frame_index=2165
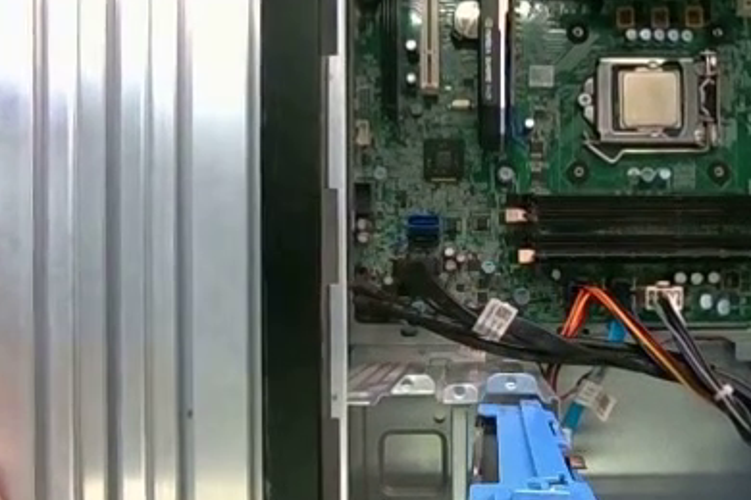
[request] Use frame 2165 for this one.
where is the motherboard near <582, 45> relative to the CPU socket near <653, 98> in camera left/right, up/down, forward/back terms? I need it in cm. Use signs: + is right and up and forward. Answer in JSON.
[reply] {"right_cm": -3.7, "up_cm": 3.0, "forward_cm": 0.4}
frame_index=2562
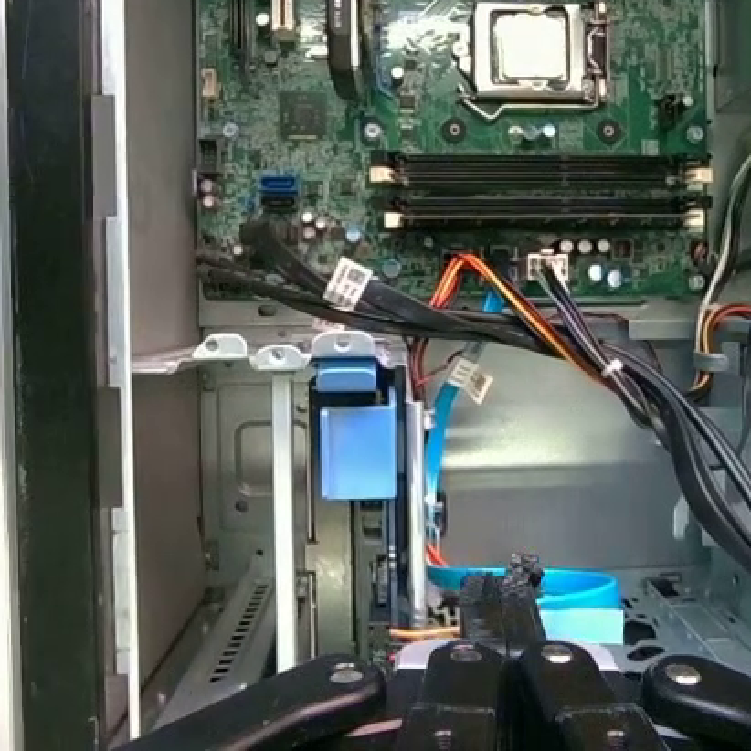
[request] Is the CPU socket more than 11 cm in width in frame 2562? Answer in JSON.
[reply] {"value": false}
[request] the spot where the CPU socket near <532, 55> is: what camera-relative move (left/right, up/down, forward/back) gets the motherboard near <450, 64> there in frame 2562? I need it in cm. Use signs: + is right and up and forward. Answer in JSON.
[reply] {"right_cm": 3.9, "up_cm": 0.4, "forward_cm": 0.0}
